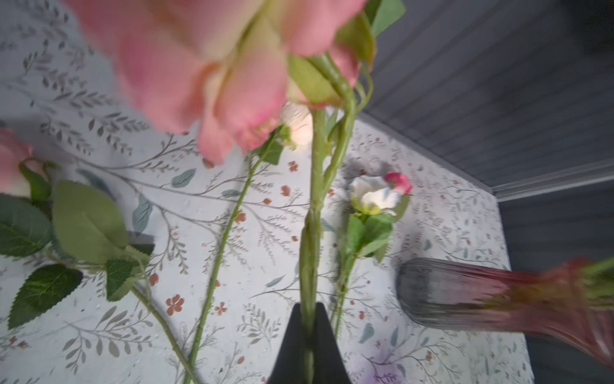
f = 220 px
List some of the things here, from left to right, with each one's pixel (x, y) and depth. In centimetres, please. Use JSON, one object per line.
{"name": "white artificial rose", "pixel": [370, 195], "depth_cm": 32.1}
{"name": "pink glass vase", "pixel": [434, 293], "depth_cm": 31.9}

